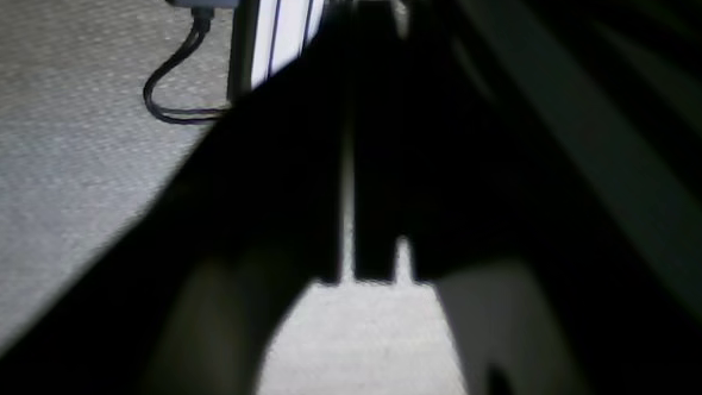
How far is the spot at x=120, y=149 located from the spot at x=76, y=139 (mm)?
about 50 mm
I want to know how far the spot at x=1, y=263 is from the camera. Report lengths in mm.
about 876 mm
What's the depth of the spot at x=52, y=135 in this frame (mm)?
about 760 mm
How far does the spot at x=76, y=139 lie from the point of view of this shot (mm)?
about 770 mm
Give the 3D distance separating the spot at x=7, y=213 and the spot at x=99, y=91. Report lengths in mm.
about 214 mm
Find the depth of the spot at x=29, y=121. Report lengths in mm.
about 742 mm
The spot at x=29, y=121 from the spot at x=52, y=135, distance (mm)?
about 30 mm
